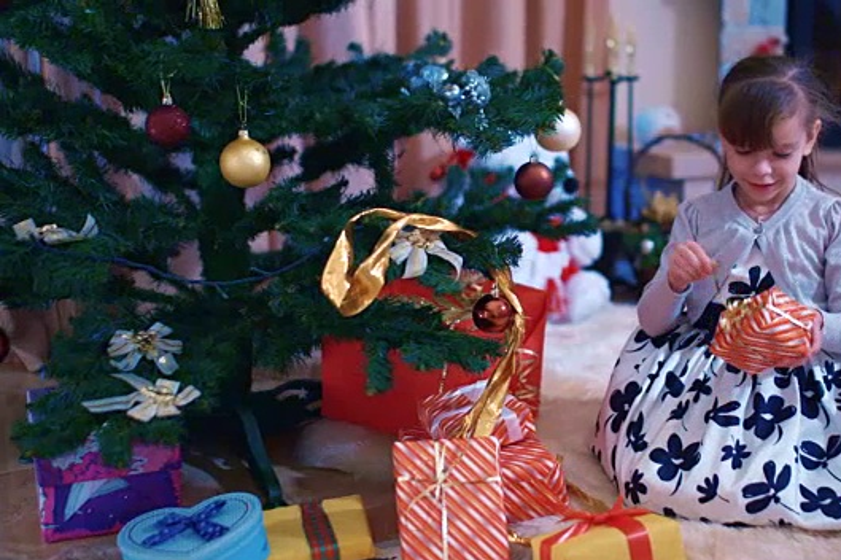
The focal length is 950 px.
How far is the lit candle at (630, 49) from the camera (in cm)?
241.4
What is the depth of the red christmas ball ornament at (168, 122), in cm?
103.9
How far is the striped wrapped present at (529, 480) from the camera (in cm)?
114.0
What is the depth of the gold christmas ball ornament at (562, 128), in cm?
129.5
